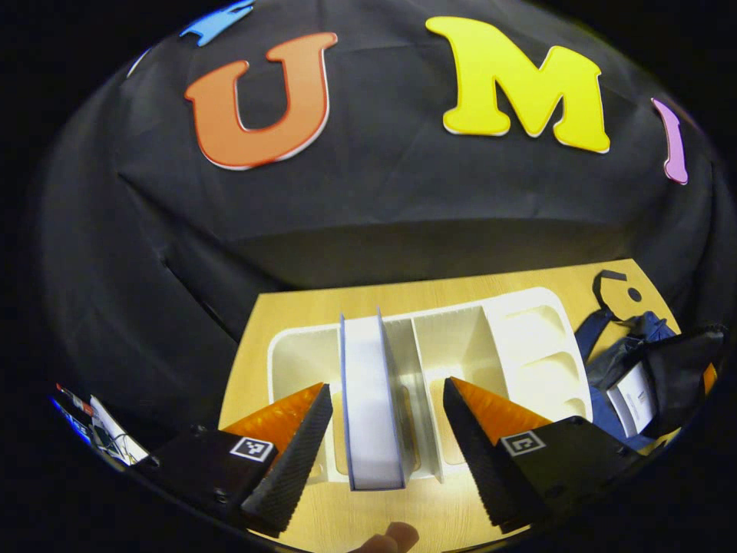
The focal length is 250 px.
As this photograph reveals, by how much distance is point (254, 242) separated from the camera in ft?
1.504

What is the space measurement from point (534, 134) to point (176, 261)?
2.680ft

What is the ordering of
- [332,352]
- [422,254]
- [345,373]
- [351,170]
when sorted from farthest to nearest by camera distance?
[422,254] → [351,170] → [332,352] → [345,373]

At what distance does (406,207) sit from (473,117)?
0.676 ft

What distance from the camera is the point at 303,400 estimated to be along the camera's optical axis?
0.113m

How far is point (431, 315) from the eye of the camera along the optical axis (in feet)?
0.782

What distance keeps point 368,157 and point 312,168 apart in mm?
93

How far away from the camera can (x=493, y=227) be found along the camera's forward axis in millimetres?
392

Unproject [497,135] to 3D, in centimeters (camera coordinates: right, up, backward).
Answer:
(19.1, 24.7, -27.2)

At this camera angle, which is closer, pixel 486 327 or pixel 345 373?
pixel 345 373

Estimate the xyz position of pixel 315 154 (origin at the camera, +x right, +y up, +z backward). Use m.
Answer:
(-0.085, 0.216, -0.331)

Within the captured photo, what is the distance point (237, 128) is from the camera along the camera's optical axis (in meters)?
0.287

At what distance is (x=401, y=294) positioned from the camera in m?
0.505

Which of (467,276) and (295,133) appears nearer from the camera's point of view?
(295,133)

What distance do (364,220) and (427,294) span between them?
0.714 feet

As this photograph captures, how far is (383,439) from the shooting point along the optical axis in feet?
0.368

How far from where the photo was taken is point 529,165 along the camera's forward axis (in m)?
0.294

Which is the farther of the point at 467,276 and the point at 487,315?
the point at 467,276

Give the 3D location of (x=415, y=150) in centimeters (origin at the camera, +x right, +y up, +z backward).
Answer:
(6.7, 21.6, -31.4)

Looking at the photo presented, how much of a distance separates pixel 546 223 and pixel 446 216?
0.210 meters

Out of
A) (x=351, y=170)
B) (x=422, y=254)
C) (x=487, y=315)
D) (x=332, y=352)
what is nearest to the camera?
(x=487, y=315)

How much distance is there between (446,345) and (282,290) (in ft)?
1.441

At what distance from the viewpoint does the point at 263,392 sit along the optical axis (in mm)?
384
